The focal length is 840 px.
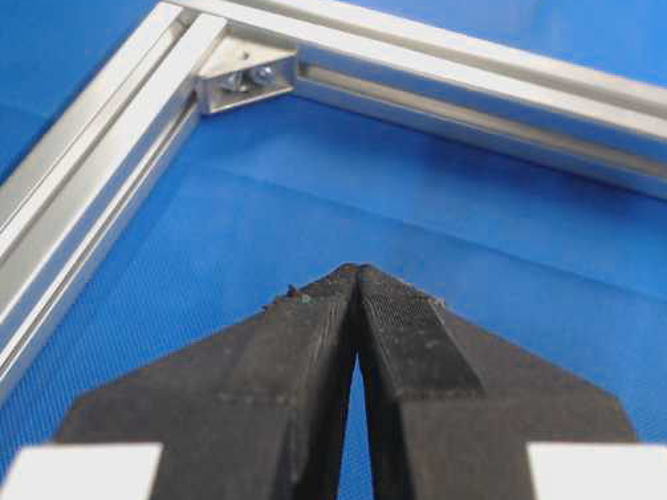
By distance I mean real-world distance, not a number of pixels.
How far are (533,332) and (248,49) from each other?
15.3cm

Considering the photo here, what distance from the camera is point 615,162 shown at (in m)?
0.31

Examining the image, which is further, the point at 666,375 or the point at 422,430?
the point at 666,375

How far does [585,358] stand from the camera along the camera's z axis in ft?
0.89

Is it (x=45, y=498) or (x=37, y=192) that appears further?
(x=37, y=192)

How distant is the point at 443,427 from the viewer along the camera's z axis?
7.2 cm

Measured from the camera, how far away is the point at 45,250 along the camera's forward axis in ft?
0.85

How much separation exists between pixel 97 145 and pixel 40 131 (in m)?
0.04

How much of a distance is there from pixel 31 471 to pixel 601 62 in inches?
13.77

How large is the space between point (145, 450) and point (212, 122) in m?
0.27

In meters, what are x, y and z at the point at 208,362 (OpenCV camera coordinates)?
(-0.013, 0.012, 0.090)

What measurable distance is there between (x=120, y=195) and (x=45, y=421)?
0.08 m

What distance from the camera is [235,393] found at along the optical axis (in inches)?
3.13

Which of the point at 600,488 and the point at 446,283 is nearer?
the point at 600,488

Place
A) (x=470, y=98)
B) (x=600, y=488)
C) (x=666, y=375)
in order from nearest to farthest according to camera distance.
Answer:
(x=600, y=488) < (x=666, y=375) < (x=470, y=98)

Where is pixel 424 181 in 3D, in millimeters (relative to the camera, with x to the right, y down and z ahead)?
(35, -26, 319)

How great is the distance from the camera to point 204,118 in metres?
0.33

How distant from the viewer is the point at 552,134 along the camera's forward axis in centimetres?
32.0

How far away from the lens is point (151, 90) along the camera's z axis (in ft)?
1.00

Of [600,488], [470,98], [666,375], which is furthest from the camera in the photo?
[470,98]

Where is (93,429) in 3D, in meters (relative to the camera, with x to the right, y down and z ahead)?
(-0.021, 0.015, 0.073)

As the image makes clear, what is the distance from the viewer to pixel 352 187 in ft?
1.03
